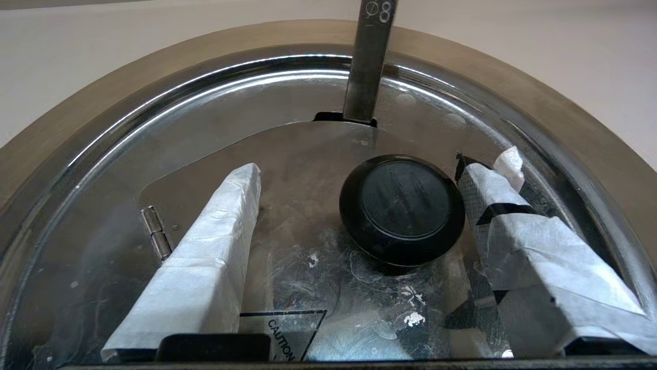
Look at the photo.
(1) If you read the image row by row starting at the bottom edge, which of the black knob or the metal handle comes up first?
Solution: the black knob
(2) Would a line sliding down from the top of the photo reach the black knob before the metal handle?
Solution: no
